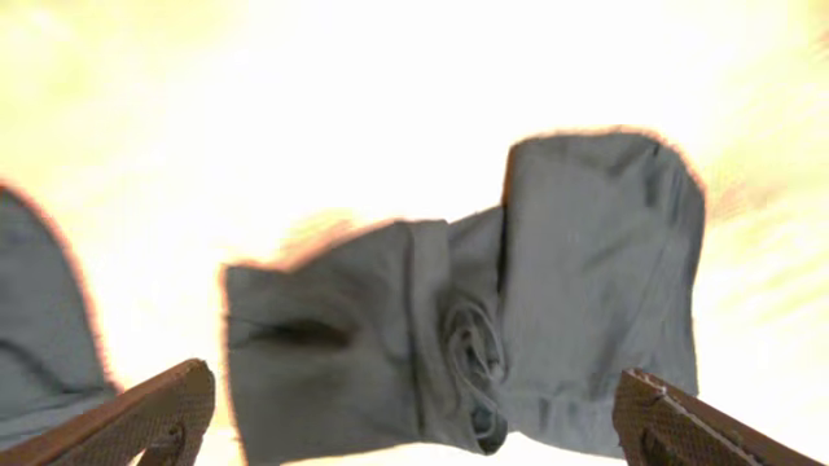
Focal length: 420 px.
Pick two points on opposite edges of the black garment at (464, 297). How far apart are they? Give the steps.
Actual span ≈ 37.4 cm
Endpoints: (228, 302), (691, 294)
Apparent span = √((691 - 228)² + (302 - 294)²) = 463 px
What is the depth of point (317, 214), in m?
0.342
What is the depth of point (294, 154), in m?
0.341
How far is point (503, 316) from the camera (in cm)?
30.3
